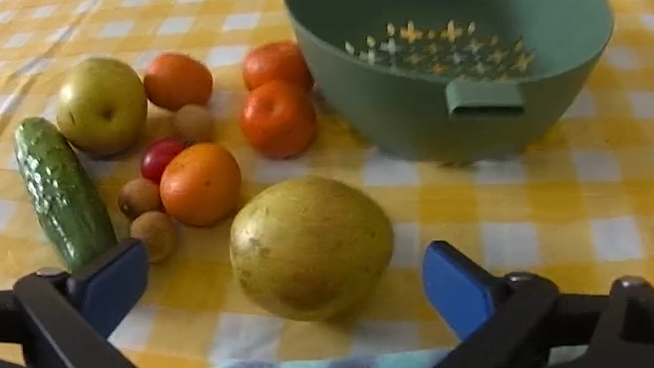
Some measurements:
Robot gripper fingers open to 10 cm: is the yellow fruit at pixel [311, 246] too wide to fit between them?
No.

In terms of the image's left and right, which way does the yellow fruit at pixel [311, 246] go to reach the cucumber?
Left.

